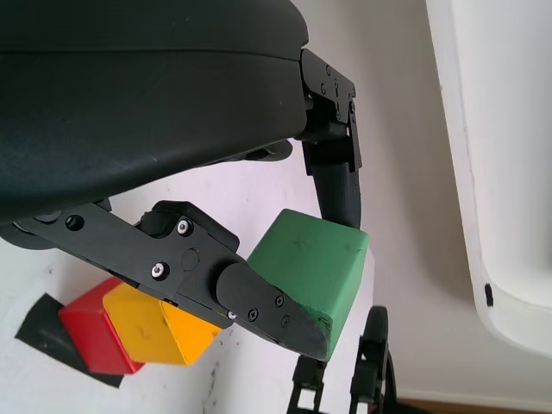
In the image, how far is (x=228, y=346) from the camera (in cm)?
37.6

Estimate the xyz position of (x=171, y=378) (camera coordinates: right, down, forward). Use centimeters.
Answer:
(-9.2, 15.4, 29.7)

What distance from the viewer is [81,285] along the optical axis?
23.4 cm

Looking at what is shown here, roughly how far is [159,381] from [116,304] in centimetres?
12.8

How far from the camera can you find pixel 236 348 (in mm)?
388

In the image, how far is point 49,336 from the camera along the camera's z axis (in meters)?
0.213

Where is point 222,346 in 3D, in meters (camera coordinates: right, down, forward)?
(-0.057, 0.155, 0.367)

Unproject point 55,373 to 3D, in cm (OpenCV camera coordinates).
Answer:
(-14.0, 10.8, 21.4)

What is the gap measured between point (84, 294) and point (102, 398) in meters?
0.076

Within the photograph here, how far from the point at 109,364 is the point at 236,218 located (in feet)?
0.711

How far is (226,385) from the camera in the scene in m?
0.362

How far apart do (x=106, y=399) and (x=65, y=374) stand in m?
0.040

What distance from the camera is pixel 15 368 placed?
0.195 meters

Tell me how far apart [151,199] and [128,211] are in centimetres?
2.5

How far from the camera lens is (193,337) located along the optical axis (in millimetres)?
197

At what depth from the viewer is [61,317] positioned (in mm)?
218

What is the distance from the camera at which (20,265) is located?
20.1cm

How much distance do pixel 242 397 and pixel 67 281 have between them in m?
0.254
